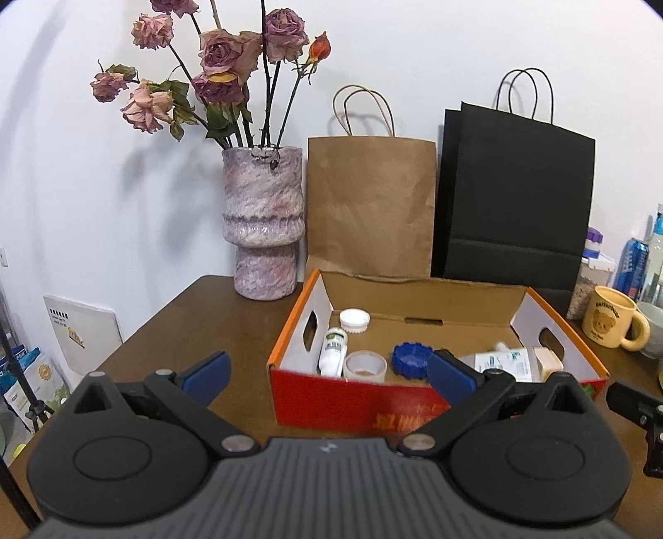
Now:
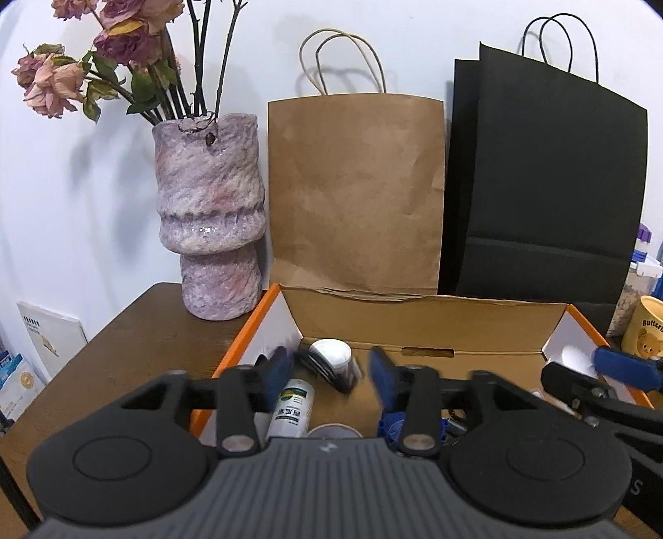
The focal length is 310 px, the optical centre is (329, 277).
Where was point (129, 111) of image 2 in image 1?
[207, 136]
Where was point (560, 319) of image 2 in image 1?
[522, 299]
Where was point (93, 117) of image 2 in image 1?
[177, 136]
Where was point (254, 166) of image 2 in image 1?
[299, 185]
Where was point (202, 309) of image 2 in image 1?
[253, 291]
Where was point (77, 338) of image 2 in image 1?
[111, 328]
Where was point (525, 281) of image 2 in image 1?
[494, 271]
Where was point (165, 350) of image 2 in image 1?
[226, 319]
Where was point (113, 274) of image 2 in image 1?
[158, 269]
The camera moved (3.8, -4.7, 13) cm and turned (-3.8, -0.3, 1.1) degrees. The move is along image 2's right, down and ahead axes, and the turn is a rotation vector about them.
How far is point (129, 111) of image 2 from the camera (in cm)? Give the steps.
In image 1: (207, 136)
Lens distortion: too large to triangulate
Depth by eye ≈ 24.6 cm
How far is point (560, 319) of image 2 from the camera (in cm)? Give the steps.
In image 1: (522, 299)
Lens distortion: too large to triangulate
Depth by eye ≈ 28.2 cm
